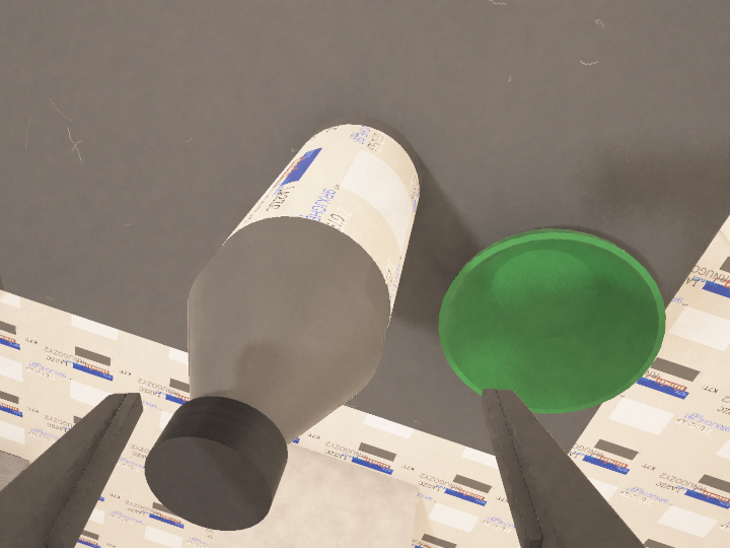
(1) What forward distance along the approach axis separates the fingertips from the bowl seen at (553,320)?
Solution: 18.3 centimeters
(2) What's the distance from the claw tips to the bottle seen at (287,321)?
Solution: 4.6 centimeters
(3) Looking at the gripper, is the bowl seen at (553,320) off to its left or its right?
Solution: right
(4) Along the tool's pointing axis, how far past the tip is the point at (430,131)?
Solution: 19.3 centimeters
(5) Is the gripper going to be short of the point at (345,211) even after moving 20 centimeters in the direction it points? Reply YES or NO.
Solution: NO
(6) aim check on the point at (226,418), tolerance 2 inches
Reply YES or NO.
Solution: YES
